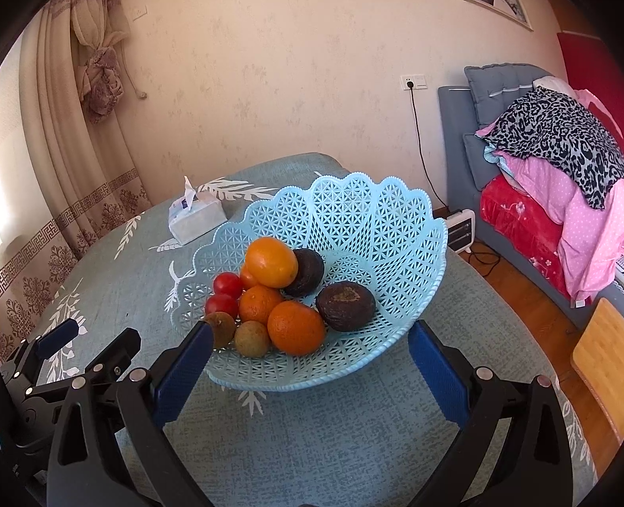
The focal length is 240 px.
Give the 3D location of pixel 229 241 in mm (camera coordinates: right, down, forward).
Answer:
(-87, -13, 246)

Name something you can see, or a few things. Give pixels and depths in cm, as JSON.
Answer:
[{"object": "light blue lattice basket", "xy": [375, 218], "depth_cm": 22.2}, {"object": "small white heater", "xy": [462, 228], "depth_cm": 110.4}]

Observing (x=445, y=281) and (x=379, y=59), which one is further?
(x=379, y=59)

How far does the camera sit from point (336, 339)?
165 mm

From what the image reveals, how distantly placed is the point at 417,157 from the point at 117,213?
5.036 ft

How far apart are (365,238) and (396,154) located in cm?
122.1

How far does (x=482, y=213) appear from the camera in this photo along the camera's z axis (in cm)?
109.8

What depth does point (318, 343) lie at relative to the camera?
0.490 ft

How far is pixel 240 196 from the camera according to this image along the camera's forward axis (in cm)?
46.6

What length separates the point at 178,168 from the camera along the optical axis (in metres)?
1.043

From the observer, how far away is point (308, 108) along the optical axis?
1.038 meters

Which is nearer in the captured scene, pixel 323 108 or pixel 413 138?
pixel 323 108

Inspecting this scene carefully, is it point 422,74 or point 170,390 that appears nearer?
point 170,390

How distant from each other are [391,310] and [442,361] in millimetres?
79

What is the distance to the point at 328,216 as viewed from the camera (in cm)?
25.6

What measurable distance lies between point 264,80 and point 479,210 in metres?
1.314

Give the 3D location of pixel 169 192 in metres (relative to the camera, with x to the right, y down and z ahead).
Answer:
(-0.743, -0.320, 1.089)

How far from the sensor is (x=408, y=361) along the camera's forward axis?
13.4 cm
